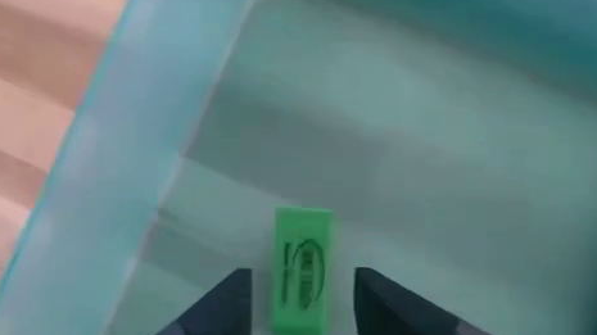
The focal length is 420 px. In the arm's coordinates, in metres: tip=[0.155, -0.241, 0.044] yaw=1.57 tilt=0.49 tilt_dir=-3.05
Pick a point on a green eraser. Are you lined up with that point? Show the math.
Green eraser: pixel (302, 223)
Spot straight below the gripper: (304, 280)
Offset right in the picture: about -0.001 m
Offset up in the picture: about 0.020 m
Picture right, in the arm's axes = (cos(yaw), sin(yaw)) = (cos(1.57), sin(1.57)) = (0.001, 1.000)
Picture up, in the arm's axes = (-sin(yaw), cos(yaw)) = (-1.000, 0.001)
Move = offset right * picture right + offset up * picture up = -0.001 * (0.001, 1.000) + 0.020 * (-1.000, 0.001) = (-0.020, -0.001) m
Goal = tip + move = (0.155, -0.241) + (-0.020, -0.001) = (0.135, -0.242) m
Distance to move = sqrt((-0.020)^2 + (-0.001)^2) = 0.02002 m
Lined up (within 0.02 m)? 0.02002 >= 0.02, so no
